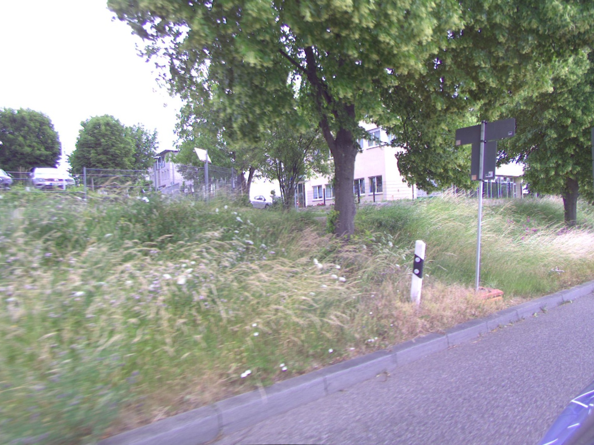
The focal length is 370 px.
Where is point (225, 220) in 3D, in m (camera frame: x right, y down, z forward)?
(-1.68, -0.06, 8.62)

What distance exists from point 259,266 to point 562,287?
6.01 m

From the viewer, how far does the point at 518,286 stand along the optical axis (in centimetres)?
693

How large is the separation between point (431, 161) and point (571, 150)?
9.50 metres

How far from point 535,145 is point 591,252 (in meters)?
8.80

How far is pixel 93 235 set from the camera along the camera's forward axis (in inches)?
237

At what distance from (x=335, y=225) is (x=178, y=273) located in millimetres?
3437

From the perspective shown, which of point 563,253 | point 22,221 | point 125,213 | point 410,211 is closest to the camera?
point 22,221

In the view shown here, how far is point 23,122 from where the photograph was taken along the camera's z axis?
145ft

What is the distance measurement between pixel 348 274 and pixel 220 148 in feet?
57.1

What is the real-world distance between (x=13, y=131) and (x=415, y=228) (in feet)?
169

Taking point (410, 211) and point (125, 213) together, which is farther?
point (410, 211)

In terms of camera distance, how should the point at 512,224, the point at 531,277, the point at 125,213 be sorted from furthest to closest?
the point at 512,224 → the point at 531,277 → the point at 125,213

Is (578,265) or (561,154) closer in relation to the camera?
(578,265)

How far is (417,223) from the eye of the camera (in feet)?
38.1

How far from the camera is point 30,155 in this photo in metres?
44.3

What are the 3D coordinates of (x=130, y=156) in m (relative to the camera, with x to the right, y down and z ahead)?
(-19.25, -7.33, 41.87)

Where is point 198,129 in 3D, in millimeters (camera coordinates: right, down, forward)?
(-1675, -1516, 6177)

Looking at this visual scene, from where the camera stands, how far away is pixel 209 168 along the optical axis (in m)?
20.6

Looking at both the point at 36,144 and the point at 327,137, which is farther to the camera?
the point at 36,144

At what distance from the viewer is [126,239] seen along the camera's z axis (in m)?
5.76

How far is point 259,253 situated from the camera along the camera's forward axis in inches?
278

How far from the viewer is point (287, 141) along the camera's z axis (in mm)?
15746
